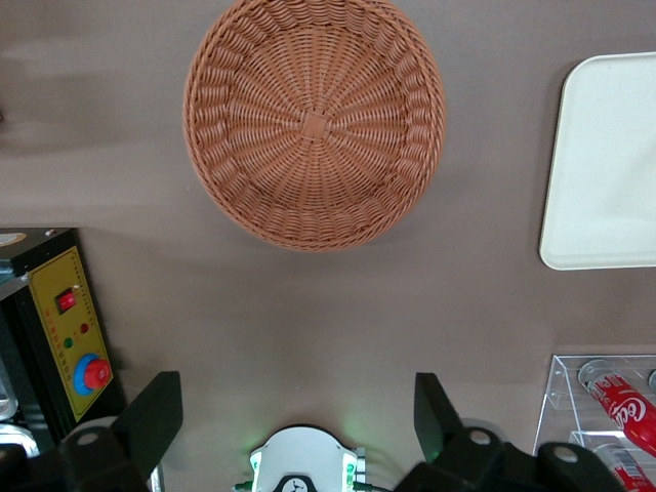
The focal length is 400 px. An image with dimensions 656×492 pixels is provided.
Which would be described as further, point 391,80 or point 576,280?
point 576,280

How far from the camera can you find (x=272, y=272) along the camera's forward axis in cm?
57.5

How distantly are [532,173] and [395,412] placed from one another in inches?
16.87

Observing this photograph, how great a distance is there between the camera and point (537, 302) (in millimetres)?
574

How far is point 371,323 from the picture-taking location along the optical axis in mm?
599

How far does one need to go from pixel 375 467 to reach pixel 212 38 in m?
0.71

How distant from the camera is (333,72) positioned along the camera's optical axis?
458 millimetres

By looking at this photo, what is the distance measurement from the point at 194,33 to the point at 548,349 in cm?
65.2

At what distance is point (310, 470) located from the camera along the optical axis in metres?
0.60

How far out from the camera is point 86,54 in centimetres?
47.5

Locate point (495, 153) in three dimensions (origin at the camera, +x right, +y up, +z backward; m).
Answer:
(0.207, 0.123, -0.497)

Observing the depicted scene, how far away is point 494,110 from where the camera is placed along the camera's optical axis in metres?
0.48

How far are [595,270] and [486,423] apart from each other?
30.6cm

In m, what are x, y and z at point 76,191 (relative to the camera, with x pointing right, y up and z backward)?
(-0.348, 0.082, -0.540)

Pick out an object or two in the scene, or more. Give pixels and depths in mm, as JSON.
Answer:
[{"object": "tray", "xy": [604, 165], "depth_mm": 495}, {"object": "red button", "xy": [97, 373], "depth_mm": 578}, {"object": "bare basket", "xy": [316, 123], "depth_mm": 480}]

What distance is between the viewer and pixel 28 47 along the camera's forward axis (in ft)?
1.56

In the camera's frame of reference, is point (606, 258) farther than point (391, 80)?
Yes

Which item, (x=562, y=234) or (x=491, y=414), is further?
(x=491, y=414)
